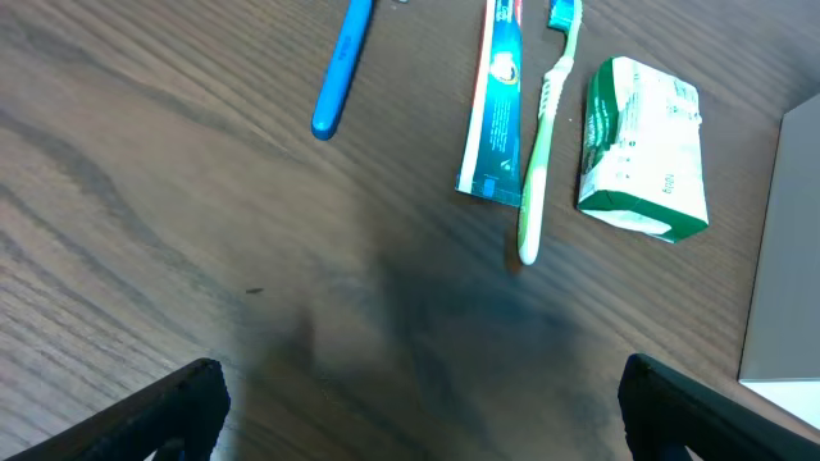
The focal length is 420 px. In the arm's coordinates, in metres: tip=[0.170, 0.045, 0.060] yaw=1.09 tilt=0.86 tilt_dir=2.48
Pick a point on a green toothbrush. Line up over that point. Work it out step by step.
Green toothbrush: pixel (545, 128)
Going straight down, the gripper lands at: (371, 387)
Offset right in the picture ≈ 0.084 m
Offset up in the picture ≈ 0.126 m
Picture right, in the arm's axes = (cos(yaw), sin(yaw)) = (cos(1.09), sin(1.09)) = (0.462, 0.887)
Picture up, in the arm's axes = (-sin(yaw), cos(yaw)) = (-0.887, 0.462)
Move = offset right × picture right + offset up × picture up = 0.084 × (0.462, 0.887) + 0.126 × (-0.887, 0.462) = (-0.073, 0.133) m
Goal = tip + move = (0.170, 0.045) + (-0.073, 0.133) = (0.097, 0.178) m
Distance to move = √((-0.073)² + 0.133²) = 0.152 m
Lined up already (within 0.02 m)? 0.152 ≥ 0.02, so no
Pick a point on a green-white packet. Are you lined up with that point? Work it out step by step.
Green-white packet: pixel (643, 149)
Going straight down, the gripper lands at: (371, 387)
Offset right in the picture ≈ 0.118 m
Offset up in the picture ≈ 0.103 m
Picture right, in the arm's axes = (cos(yaw), sin(yaw)) = (cos(1.09), sin(1.09)) = (0.462, 0.887)
Picture up, in the arm's axes = (-sin(yaw), cos(yaw)) = (-0.887, 0.462)
Move = offset right × picture right + offset up × picture up = 0.118 × (0.462, 0.887) + 0.103 × (-0.887, 0.462) = (-0.037, 0.152) m
Goal = tip + move = (0.170, 0.045) + (-0.037, 0.152) = (0.133, 0.197) m
Distance to move = √((-0.037)² + 0.152²) = 0.156 m
Lined up (within 0.02 m)? 0.156 ≥ 0.02, so no
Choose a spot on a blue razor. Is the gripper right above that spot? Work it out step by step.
Blue razor: pixel (344, 69)
Going straight down, the gripper lands at: (371, 387)
Offset right in the picture ≈ -0.021 m
Offset up in the picture ≈ 0.146 m
Picture right, in the arm's axes = (cos(yaw), sin(yaw)) = (cos(1.09), sin(1.09)) = (0.462, 0.887)
Picture up, in the arm's axes = (-sin(yaw), cos(yaw)) = (-0.887, 0.462)
Move = offset right × picture right + offset up × picture up = -0.021 × (0.462, 0.887) + 0.146 × (-0.887, 0.462) = (-0.139, 0.049) m
Goal = tip + move = (0.170, 0.045) + (-0.139, 0.049) = (0.031, 0.094) m
Distance to move = √((-0.139)² + 0.049²) = 0.147 m
Lined up (within 0.02 m)? 0.147 ≥ 0.02, so no
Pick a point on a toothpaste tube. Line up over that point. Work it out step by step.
Toothpaste tube: pixel (500, 108)
Going straight down, the gripper lands at: (371, 387)
Offset right in the picture ≈ 0.058 m
Offset up in the picture ≈ 0.132 m
Picture right, in the arm's axes = (cos(yaw), sin(yaw)) = (cos(1.09), sin(1.09)) = (0.462, 0.887)
Picture up, in the arm's axes = (-sin(yaw), cos(yaw)) = (-0.887, 0.462)
Move = offset right × picture right + offset up × picture up = 0.058 × (0.462, 0.887) + 0.132 × (-0.887, 0.462) = (-0.090, 0.112) m
Goal = tip + move = (0.170, 0.045) + (-0.090, 0.112) = (0.080, 0.157) m
Distance to move = √((-0.090)² + 0.112²) = 0.144 m
Lined up already (within 0.02 m)? 0.144 ≥ 0.02, so no
